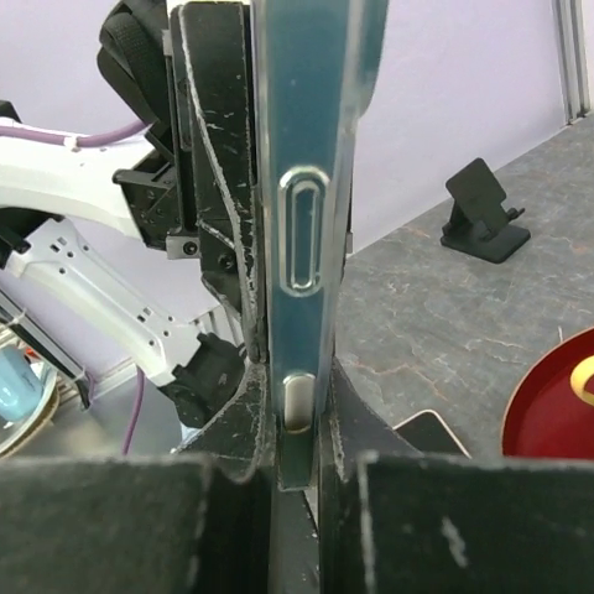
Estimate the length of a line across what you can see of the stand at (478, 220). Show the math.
Physical size ≈ 13.1 cm
Endpoints: (447, 183), (508, 257)
Size in the image = √((508 - 447)² + (257 - 183)²) = 96 px
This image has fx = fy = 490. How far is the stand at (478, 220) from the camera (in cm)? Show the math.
Distance from the camera = focal length · physical size / size in the image = 490 · 13.1 / 96 = 66.9 cm
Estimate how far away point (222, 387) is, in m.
0.53
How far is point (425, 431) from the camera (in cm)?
49.6
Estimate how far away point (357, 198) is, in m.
0.85
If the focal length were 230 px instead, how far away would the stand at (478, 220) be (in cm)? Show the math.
Distance from the camera = focal length · physical size / size in the image = 230 · 13.1 / 96 = 31.4 cm
